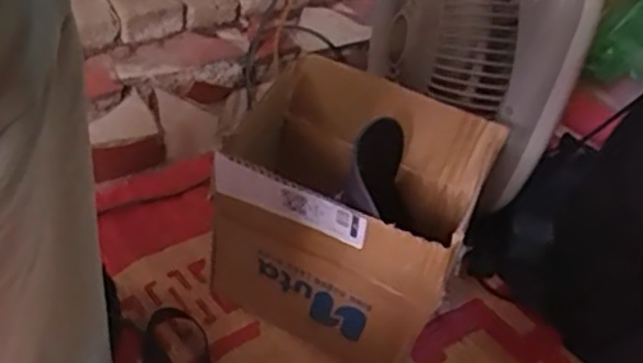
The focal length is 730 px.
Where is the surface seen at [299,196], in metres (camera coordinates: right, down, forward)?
(-0.020, 0.013, 0.649)

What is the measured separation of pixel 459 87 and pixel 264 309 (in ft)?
1.046

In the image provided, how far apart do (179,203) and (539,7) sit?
461 millimetres

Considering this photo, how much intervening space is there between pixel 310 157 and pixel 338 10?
0.350 m

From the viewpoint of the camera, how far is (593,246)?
2.796 feet

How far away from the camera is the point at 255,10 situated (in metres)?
1.036

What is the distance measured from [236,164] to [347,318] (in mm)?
199

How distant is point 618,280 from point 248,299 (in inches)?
15.49

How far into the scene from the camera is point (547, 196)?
96.6 cm

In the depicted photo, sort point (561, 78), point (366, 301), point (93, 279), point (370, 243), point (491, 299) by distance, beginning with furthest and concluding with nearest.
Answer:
point (491, 299), point (561, 78), point (366, 301), point (370, 243), point (93, 279)

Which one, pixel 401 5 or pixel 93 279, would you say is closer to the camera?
pixel 93 279

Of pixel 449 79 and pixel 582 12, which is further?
pixel 449 79

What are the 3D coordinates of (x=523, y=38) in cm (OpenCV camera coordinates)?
(20.2, -14.2, 79.1)

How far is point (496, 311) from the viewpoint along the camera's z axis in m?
0.892

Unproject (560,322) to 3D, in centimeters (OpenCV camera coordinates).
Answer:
(26.9, 16.2, 87.0)

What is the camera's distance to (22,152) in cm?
22.2

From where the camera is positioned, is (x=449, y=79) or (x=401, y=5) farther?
(x=401, y=5)

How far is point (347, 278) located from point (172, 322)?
205 millimetres

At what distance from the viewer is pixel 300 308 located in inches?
29.80

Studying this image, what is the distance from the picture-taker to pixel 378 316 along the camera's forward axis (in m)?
0.715

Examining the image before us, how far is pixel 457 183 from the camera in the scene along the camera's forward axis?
0.790 metres

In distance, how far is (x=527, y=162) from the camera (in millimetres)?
853

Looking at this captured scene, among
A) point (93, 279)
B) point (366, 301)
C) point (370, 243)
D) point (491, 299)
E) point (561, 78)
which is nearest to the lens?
point (93, 279)
